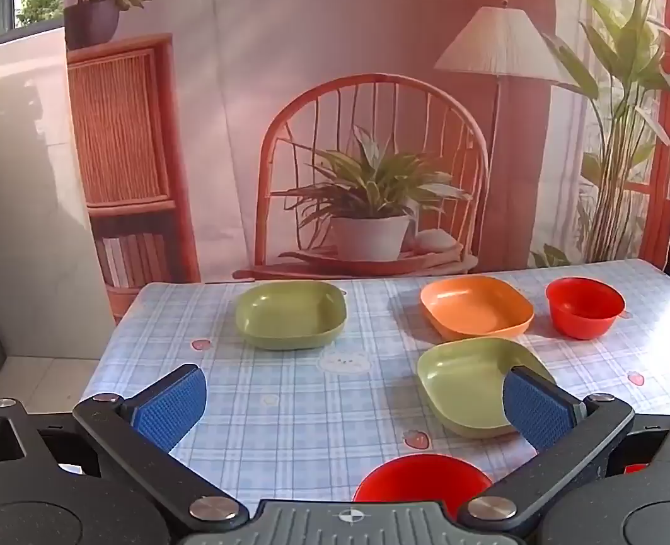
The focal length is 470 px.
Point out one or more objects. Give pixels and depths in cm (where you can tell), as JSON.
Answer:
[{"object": "orange plate", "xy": [476, 306], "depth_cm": 68.0}, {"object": "red bowl", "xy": [585, 308]}, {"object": "printed room backdrop", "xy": [362, 52], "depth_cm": 71.2}]

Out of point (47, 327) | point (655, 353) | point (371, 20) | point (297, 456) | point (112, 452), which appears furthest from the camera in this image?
point (47, 327)

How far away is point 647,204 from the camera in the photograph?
0.869 metres

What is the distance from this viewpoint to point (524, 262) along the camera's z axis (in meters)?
0.933

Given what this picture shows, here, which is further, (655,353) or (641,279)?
(641,279)

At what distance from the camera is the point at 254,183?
0.806m

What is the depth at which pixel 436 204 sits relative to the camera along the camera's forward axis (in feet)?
2.792

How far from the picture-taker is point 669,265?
102.7 cm

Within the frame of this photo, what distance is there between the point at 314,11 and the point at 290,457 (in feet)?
2.118

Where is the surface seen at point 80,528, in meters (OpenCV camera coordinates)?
(-0.036, 0.036, 0.053)

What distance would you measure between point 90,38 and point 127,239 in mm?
377

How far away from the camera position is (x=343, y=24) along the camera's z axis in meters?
0.688

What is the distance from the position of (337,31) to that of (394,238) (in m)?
0.388

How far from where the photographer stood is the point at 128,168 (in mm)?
766

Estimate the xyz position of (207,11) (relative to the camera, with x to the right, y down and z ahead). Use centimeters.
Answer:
(-21.0, -41.9, 66.0)

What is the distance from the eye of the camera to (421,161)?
80.8cm

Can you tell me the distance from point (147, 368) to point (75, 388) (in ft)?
3.034

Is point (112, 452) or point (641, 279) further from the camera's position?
point (641, 279)
